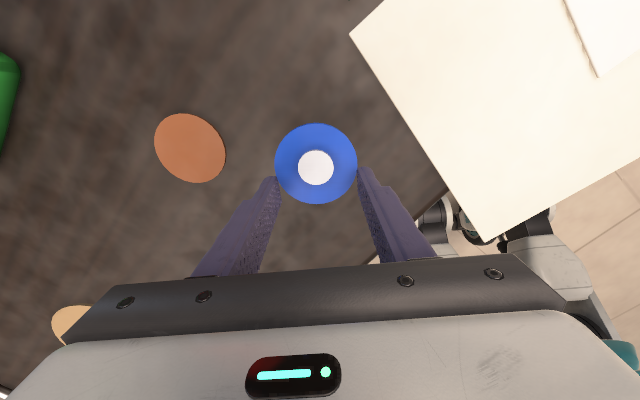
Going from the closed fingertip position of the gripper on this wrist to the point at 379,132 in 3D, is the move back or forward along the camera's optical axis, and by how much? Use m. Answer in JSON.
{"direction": "forward", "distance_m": 0.037}

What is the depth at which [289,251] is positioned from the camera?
30.6 centimetres

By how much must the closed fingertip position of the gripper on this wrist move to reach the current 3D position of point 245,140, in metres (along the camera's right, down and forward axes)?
(-0.073, -0.047, 0.042)

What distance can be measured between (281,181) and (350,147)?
0.202 feet

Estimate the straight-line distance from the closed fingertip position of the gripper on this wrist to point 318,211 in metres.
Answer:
0.079

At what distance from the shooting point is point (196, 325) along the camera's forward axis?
0.064 metres

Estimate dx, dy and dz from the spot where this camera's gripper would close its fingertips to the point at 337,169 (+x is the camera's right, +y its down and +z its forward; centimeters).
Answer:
(1.5, -1.2, -0.9)

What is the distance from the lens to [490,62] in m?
0.216

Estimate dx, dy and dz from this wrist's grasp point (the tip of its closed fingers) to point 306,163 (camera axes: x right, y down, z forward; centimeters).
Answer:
(-0.9, -1.6, -1.5)

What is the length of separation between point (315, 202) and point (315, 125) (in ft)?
0.207

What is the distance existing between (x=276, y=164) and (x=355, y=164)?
2.46 inches

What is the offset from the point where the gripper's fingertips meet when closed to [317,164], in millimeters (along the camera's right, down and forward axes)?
(-1, -15, -14)

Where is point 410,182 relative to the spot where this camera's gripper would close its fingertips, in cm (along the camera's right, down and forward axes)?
(9.8, -0.6, 5.9)

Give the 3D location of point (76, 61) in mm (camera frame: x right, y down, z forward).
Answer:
(-216, -123, 222)

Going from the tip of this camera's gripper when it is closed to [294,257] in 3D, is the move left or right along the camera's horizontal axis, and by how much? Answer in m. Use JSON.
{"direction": "left", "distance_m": 0.030}

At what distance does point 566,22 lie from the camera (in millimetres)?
204

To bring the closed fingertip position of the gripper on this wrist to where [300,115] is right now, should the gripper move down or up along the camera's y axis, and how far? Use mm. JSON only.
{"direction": "up", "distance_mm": 68}

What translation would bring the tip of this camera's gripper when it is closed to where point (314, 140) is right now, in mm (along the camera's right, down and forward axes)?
(-3, -33, -18)

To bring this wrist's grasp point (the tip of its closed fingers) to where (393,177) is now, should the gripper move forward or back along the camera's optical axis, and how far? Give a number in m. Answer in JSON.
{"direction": "forward", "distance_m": 0.057}

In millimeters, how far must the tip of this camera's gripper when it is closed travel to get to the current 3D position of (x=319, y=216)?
83
